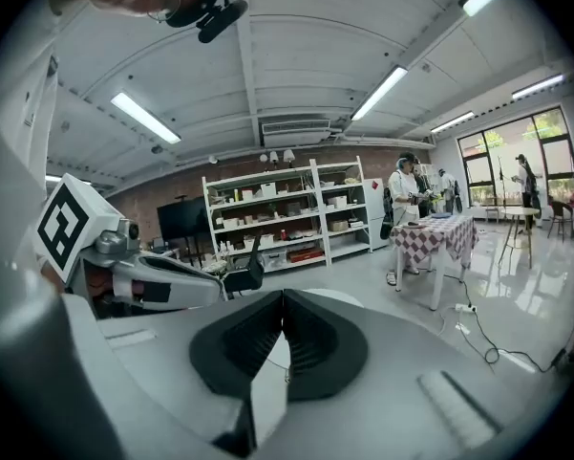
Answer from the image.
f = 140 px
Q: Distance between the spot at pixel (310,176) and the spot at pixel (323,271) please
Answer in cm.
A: Estimated: 190.5 centimeters.
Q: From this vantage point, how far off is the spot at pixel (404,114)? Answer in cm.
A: It's roughly 203.8 centimeters from the lens.
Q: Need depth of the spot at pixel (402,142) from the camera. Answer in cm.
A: Close to 278.3 centimeters.
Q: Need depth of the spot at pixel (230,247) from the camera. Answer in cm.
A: I'd estimate 244.5 centimeters.
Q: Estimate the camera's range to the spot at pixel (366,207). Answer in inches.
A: Maybe 101.5 inches.
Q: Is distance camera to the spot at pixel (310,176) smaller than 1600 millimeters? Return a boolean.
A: false
